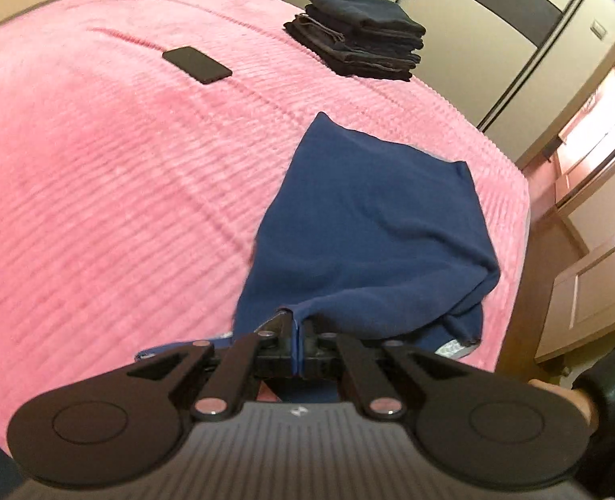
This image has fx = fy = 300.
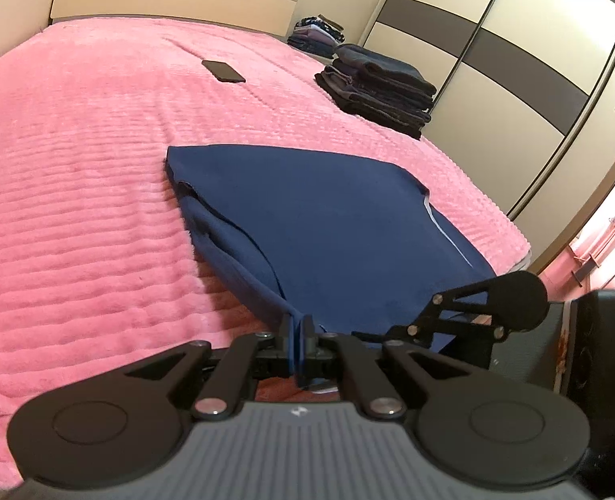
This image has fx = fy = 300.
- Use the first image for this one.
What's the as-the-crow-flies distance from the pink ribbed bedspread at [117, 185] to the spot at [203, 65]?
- 31.8 cm
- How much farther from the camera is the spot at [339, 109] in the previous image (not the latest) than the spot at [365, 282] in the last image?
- 21.0 cm
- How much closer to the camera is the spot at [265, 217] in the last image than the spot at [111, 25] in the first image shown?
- 16.8 cm
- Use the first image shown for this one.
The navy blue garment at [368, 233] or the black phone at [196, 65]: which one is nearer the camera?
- the navy blue garment
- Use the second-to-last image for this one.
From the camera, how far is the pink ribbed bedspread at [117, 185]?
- 28.3 cm
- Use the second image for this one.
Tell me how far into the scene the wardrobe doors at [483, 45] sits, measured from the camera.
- 120.8 cm
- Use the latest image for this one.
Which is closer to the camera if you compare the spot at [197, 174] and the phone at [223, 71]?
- the spot at [197, 174]
